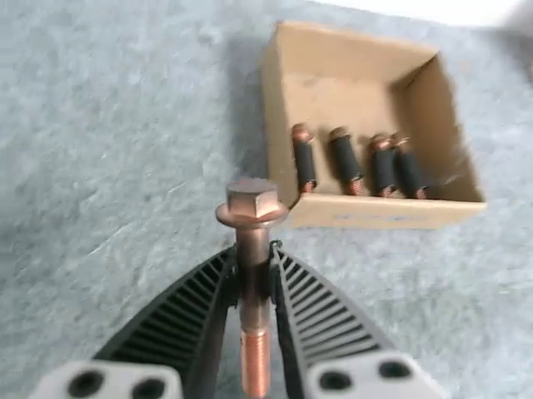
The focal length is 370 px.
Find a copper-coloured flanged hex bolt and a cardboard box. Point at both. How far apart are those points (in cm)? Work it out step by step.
Copper-coloured flanged hex bolt: at (252, 209), depth ≈ 10.9 cm
Cardboard box: at (328, 78), depth ≈ 36.0 cm
Gap in the image plane ≈ 13.5 cm
Depth gap = 36.0 - 10.9 = 25.1 cm
Distance = sqrt(gap in the image plane^2 + depth gap^2) = sqrt(13.5^2 + 25.1^2) = 28.5 cm
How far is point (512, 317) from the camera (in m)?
0.308
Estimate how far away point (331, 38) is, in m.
0.317
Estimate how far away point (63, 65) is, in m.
0.291
